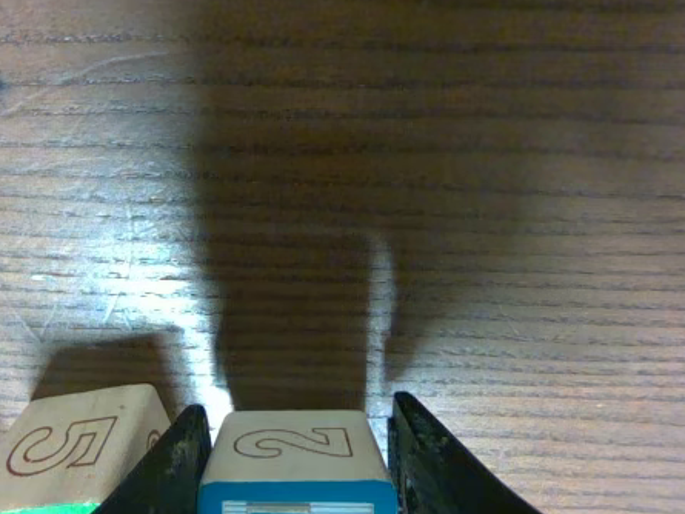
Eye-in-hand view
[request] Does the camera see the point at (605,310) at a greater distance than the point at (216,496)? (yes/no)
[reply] yes
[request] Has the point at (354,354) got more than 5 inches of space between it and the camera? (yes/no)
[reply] no
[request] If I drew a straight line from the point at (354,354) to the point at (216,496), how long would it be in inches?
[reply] 1.5
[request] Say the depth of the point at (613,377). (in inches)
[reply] 4.3
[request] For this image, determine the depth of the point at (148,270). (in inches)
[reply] 3.6
